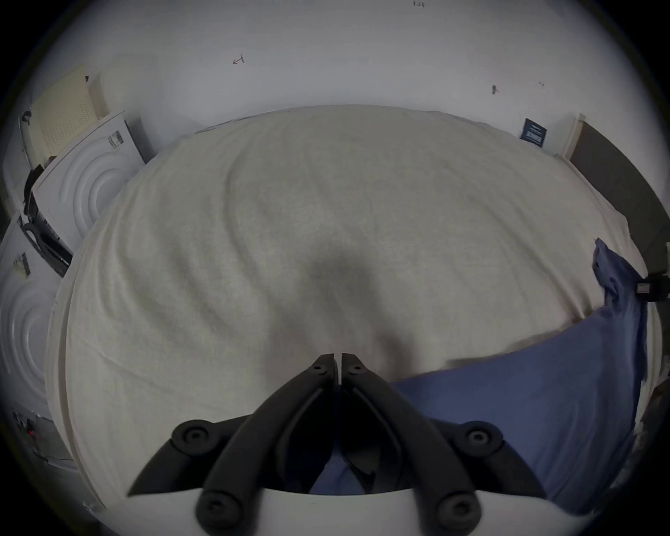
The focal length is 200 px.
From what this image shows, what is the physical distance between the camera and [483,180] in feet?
0.730

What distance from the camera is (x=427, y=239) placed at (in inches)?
6.39

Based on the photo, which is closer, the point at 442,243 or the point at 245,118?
the point at 442,243

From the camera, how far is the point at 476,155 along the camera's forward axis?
27.8 centimetres

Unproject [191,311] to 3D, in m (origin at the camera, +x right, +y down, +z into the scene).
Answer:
(-0.122, 0.036, 0.136)

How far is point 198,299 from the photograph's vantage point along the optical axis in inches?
5.58

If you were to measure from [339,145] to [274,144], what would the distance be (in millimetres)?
122

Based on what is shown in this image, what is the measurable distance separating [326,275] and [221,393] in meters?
0.116

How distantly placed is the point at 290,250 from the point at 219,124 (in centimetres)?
83.4

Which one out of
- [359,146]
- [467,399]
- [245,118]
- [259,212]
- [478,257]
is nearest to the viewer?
[467,399]

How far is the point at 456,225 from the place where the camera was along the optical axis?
0.561 ft

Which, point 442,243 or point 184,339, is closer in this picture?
point 184,339

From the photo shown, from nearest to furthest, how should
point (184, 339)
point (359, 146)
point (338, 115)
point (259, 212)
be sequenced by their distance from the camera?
point (184, 339), point (259, 212), point (359, 146), point (338, 115)

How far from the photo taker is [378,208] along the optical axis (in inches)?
7.31

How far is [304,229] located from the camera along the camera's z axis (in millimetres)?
174

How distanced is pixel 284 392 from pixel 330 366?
0.029 meters

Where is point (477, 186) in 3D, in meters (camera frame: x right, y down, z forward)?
(0.193, -0.111, 0.211)

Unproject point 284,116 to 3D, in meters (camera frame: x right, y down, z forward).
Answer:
(-0.147, -0.443, 0.455)

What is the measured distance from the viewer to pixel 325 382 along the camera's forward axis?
8.2 cm

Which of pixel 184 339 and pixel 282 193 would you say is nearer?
pixel 184 339

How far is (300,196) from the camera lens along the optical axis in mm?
203

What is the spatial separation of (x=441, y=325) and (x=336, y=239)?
106 millimetres

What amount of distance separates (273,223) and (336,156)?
0.152m
